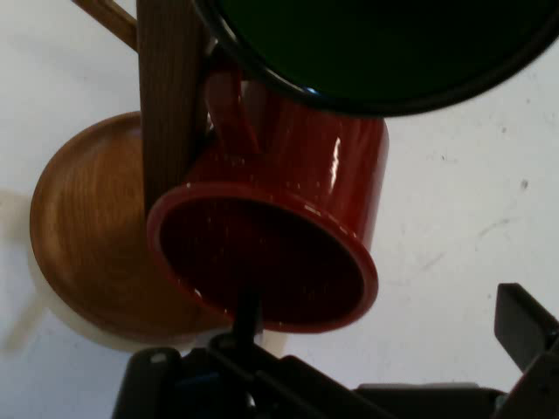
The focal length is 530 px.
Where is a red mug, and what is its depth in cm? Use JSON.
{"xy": [271, 214], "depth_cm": 27.8}
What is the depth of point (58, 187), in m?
0.299
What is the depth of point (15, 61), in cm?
35.9
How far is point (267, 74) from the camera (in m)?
0.141
